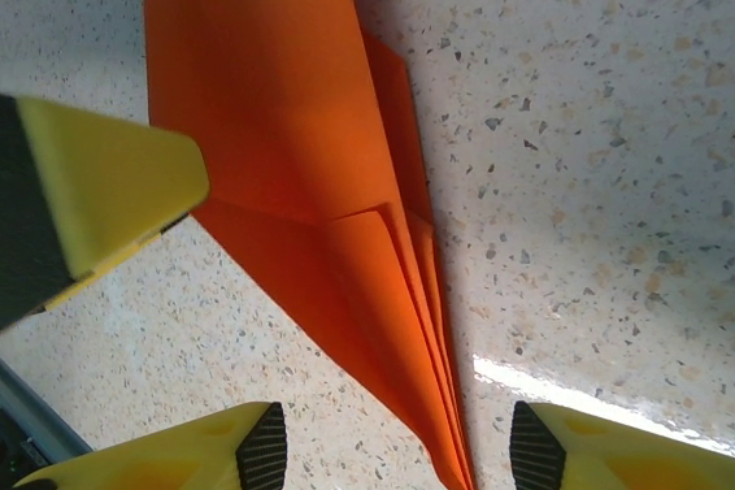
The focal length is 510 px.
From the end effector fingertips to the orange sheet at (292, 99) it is 11.7cm.
